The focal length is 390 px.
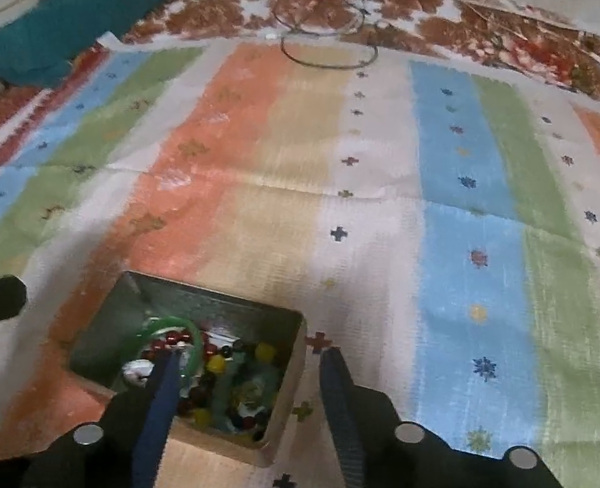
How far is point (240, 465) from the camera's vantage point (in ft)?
0.769

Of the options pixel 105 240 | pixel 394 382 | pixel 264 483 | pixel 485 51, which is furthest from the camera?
pixel 485 51

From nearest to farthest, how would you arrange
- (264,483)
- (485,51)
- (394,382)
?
(264,483)
(394,382)
(485,51)

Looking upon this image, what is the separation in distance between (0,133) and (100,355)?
574mm

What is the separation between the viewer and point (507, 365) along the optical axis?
281mm

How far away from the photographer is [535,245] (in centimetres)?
36.7

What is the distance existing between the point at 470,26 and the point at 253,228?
2.465 feet

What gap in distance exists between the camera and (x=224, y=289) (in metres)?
0.337

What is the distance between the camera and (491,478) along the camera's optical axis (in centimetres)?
6.6

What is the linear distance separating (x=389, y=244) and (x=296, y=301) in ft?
0.348

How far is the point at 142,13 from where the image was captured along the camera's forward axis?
0.799 m

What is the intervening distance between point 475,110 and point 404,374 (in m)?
0.446

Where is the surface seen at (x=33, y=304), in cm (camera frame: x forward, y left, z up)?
(30.9, 25.4, -5.5)

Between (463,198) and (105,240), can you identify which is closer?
(105,240)

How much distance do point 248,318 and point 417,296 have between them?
0.151m

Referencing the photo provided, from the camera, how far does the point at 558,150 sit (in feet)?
1.609

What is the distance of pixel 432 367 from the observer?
0.282m

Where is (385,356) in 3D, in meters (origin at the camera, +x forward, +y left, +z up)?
(0.290, -0.068, -0.086)

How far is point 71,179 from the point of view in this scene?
0.434 m

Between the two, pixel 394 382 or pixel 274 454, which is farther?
pixel 394 382

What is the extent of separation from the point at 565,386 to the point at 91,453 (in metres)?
0.350

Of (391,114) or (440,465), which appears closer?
(440,465)

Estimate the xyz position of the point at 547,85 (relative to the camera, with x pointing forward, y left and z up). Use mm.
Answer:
(634, -511, 325)
